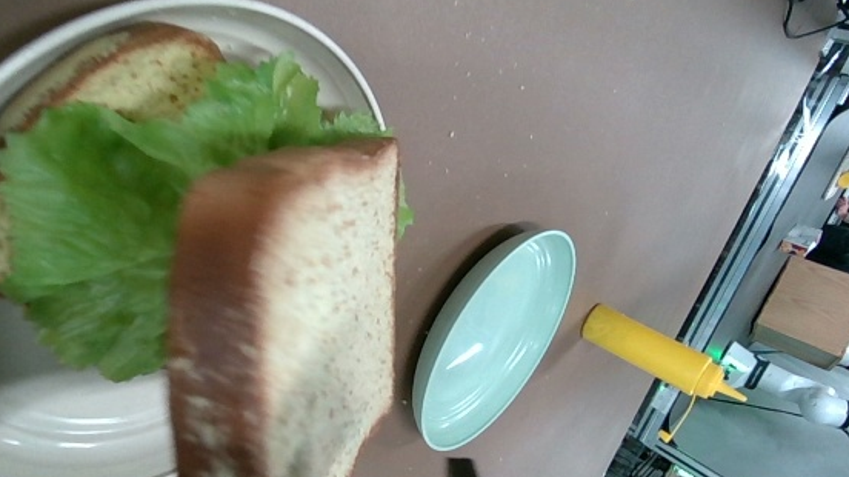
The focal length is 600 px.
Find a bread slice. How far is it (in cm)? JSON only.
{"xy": [283, 268], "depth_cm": 9.9}
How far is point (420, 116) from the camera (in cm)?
32.4
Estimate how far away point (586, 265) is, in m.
0.635
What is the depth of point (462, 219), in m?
0.404
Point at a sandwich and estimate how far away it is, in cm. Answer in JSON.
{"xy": [185, 222], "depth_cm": 9.6}
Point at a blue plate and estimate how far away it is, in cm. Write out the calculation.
Pixel: (492, 331)
Endpoints: (426, 442), (553, 231)
Apparent span = sqrt((553 - 426)^2 + (442 - 231)^2) = 246 px
True span ≈ 19.6 cm
Distance from the camera = focal length * true span / apparent span = 600 * 19.6 / 246 = 47.8 cm
